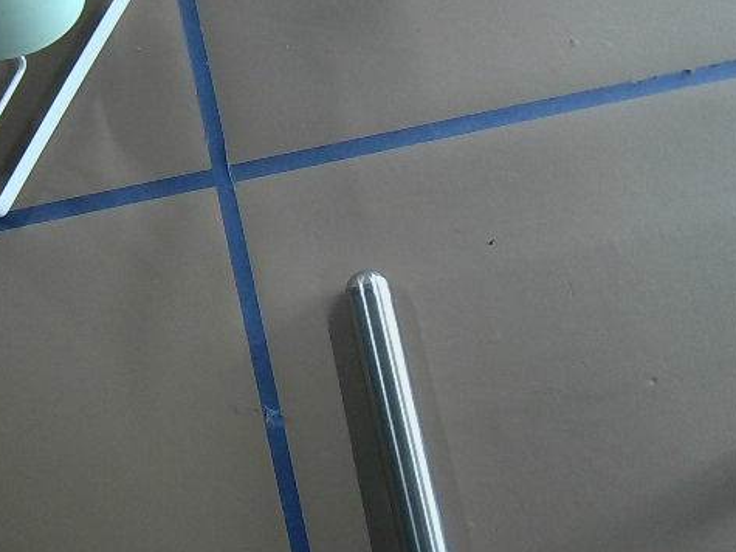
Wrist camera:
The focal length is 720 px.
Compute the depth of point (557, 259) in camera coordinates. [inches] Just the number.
15.8
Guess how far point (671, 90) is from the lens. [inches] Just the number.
16.2
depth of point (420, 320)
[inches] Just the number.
15.5
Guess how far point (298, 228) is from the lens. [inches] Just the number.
15.4
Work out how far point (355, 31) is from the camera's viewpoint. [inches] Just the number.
15.9
